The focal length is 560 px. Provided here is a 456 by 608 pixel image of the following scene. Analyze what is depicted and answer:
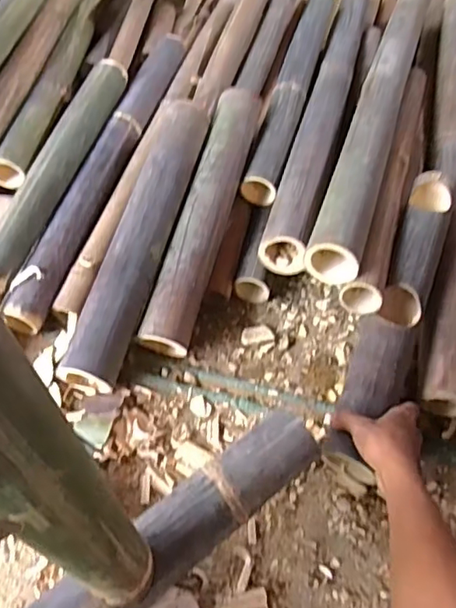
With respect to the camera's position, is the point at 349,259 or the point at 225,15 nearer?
the point at 349,259

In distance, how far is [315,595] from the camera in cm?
64.8

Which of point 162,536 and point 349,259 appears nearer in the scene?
point 162,536

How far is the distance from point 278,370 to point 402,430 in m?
0.24

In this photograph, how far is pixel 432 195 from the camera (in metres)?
0.88

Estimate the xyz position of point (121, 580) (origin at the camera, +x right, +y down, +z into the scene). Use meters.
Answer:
(-0.087, 0.226, 0.466)

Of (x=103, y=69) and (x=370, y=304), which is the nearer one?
(x=370, y=304)

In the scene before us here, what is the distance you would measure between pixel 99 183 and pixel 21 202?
0.13 meters

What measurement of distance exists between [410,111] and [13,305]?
2.512 feet

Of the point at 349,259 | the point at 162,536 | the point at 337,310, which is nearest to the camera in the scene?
the point at 162,536

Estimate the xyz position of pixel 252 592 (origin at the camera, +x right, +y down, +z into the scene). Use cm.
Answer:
(2.8, 32.5, 64.2)

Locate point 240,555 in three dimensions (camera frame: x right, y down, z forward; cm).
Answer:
(1.4, 29.5, 66.7)

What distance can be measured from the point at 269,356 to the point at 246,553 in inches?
10.80

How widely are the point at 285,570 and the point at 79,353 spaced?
36.4cm

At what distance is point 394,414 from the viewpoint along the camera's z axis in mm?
650

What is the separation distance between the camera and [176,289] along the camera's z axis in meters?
0.78

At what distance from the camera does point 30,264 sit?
800mm

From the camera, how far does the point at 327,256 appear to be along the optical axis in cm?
77.8

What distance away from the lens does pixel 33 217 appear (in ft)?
2.72

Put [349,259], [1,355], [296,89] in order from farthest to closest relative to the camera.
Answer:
1. [296,89]
2. [349,259]
3. [1,355]

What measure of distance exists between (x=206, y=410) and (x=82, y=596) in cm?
29.3

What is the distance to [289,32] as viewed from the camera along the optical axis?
1.15 m

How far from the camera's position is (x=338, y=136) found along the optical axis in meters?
0.95
